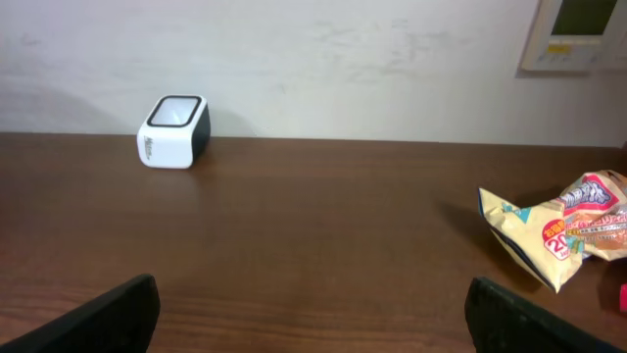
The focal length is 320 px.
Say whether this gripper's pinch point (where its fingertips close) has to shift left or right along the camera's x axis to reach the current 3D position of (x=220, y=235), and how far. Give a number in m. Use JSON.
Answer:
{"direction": "left", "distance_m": 0.106}

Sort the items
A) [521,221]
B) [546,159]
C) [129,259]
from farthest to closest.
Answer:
1. [546,159]
2. [129,259]
3. [521,221]

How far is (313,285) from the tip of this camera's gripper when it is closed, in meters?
0.228

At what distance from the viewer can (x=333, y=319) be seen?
0.279 metres

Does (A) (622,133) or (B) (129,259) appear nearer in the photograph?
(B) (129,259)

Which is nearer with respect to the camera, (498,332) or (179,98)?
(498,332)

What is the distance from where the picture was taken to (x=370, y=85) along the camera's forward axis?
0.577 metres

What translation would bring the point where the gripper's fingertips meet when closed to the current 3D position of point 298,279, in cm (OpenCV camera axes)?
(-1.2, 6.9, 22.2)

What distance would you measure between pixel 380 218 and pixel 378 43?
0.312m

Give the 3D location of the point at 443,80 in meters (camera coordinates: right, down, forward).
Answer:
(0.236, -0.168, 0.563)

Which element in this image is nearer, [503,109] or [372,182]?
[372,182]

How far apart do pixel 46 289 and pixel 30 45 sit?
51.8cm

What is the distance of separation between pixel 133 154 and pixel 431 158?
0.525 meters

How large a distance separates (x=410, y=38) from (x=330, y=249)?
0.390m

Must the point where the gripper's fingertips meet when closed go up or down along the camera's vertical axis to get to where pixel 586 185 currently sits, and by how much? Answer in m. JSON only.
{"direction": "up", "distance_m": 0.024}

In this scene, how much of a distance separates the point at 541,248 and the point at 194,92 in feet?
1.911

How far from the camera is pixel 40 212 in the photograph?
0.414 metres

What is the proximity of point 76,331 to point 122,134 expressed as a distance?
0.675 m

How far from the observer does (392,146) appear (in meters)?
0.597

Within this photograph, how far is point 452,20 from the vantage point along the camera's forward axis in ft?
1.694

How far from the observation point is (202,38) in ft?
1.835

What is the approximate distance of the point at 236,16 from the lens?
0.539 m

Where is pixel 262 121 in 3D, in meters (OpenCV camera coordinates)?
(-0.095, -0.106, 0.624)

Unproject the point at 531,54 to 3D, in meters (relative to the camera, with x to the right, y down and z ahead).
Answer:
(0.366, -0.200, 0.522)

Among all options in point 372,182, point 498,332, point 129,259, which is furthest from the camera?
point 372,182

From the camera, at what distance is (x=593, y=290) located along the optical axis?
0.306 metres

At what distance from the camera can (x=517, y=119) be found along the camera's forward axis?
0.587 metres
